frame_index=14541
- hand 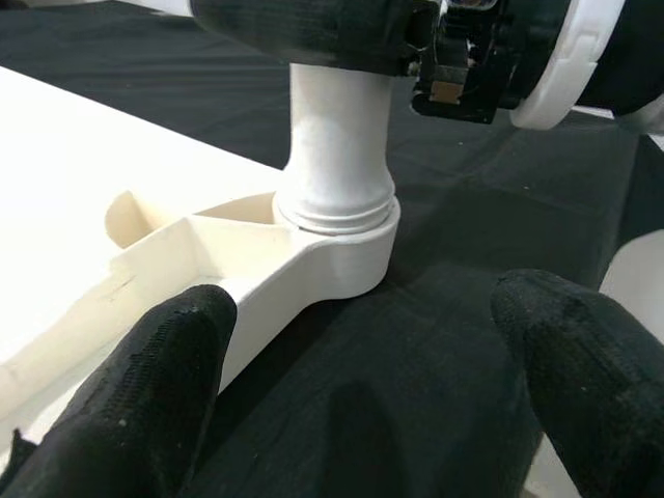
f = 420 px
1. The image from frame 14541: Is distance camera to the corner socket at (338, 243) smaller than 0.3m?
Yes
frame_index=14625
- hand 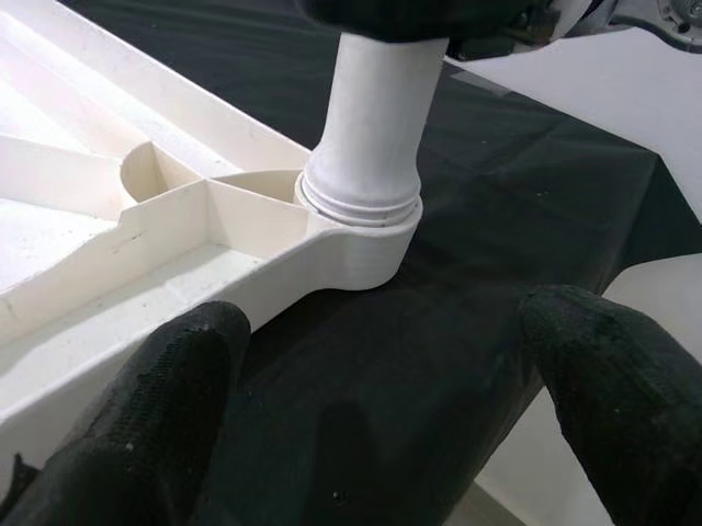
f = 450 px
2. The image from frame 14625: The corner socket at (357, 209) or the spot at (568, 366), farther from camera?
The corner socket at (357, 209)
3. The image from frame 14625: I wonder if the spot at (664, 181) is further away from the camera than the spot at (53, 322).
Yes
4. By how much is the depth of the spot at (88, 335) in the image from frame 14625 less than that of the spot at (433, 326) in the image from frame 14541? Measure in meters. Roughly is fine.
0.03m
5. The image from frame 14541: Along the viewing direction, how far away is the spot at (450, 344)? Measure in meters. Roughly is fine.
0.18m
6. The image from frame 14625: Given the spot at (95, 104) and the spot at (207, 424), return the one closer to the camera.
The spot at (207, 424)
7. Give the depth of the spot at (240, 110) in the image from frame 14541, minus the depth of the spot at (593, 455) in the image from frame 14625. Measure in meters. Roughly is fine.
0.31m
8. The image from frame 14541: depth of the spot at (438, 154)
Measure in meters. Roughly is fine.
0.34m
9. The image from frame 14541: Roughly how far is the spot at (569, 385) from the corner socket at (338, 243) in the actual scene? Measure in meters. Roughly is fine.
0.11m
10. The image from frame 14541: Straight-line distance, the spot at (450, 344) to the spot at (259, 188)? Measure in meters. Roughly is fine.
0.12m
